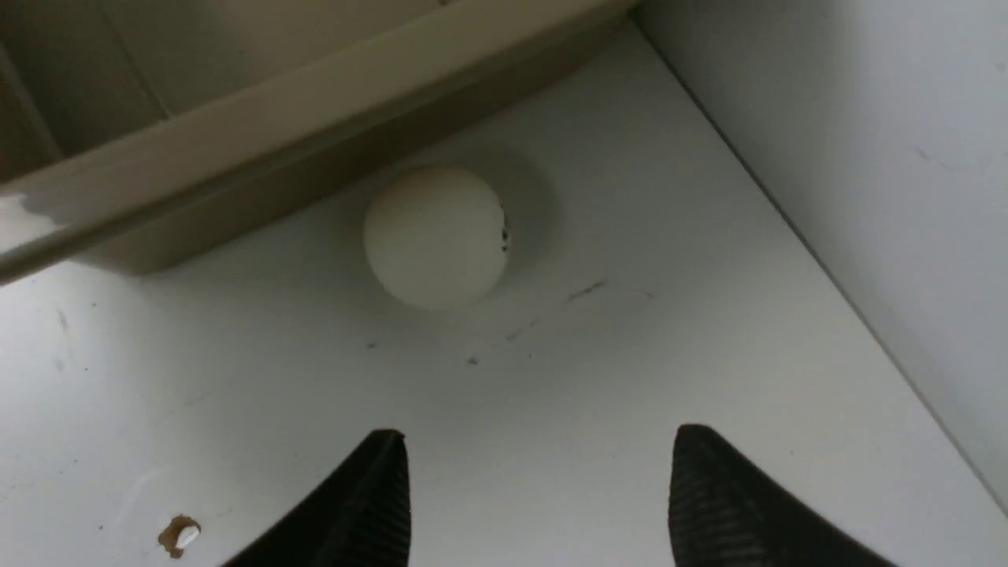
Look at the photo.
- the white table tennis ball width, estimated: 1.6 inches
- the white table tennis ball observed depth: 7.6 inches
